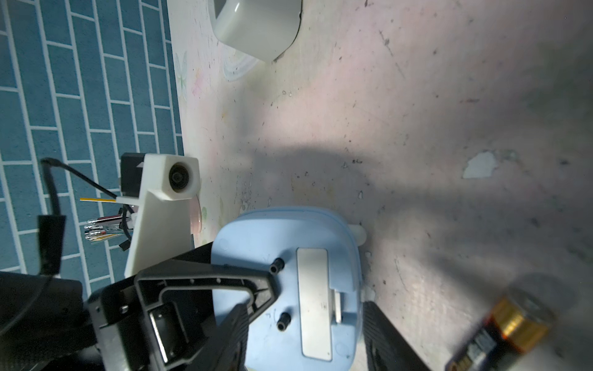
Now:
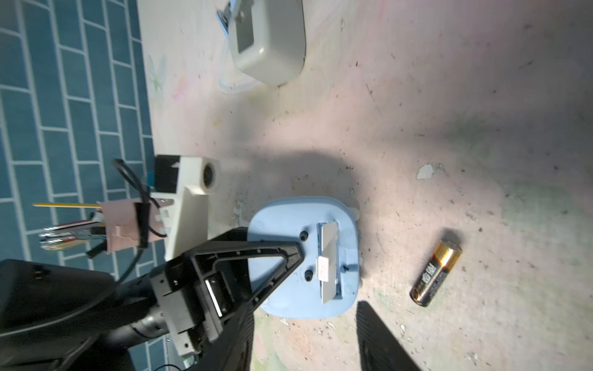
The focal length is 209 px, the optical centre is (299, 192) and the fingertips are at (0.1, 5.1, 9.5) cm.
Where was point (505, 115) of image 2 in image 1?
out of view
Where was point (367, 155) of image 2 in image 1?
[381, 142]
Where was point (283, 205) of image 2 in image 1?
[254, 220]
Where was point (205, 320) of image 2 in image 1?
[150, 363]
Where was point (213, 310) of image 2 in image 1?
[158, 352]
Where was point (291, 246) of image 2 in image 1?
[260, 278]
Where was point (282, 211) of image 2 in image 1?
[252, 227]
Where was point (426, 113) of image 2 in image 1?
[483, 59]
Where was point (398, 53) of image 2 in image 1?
out of view
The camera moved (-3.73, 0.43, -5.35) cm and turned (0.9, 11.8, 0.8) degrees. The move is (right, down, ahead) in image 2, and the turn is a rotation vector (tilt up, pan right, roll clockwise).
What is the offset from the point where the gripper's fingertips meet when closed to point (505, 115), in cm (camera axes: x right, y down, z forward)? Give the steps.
Same point in image 1: out of view, so can't triangulate
Depth ≈ 12.6 cm
Right of the camera ≈ 12.4 cm
Down from the camera ≈ -4.4 cm
From the fingertips = (right, down, depth) - fingertips = (12.4, -4.4, 12.6) - (0.1, 5.1, 9.5) = (12.3, -9.5, 3.1) cm
If I closed now, would that point be between the fingertips? no
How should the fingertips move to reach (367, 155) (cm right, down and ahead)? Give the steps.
Same point in image 1: (381, 142)
Lens distortion: small
Corrected for the turn = (381, 142) rotated by (-0.9, -11.8, -0.8) degrees = (334, 147)
Parallax in x = 334 - 367 = -33 px
Pixels from centre = 334 - 299 = 35 px
Depth = (focal length · move right - pixels from centre · move ahead) / parallax = (209 · (-3.73) - 35 · (-5.35)) / (-33) = (-779.57 - (-187.25)) / (-33) = -592.32 / (-33) = 17.9 cm
Right of the camera ≈ 5.8 cm
Down from the camera ≈ -2.9 cm
From the fingertips = (right, down, depth) - fingertips = (5.8, -2.9, 17.9) - (0.1, 5.1, 9.5) = (5.7, -8.0, 8.4) cm
If I closed now, would that point be between the fingertips? no
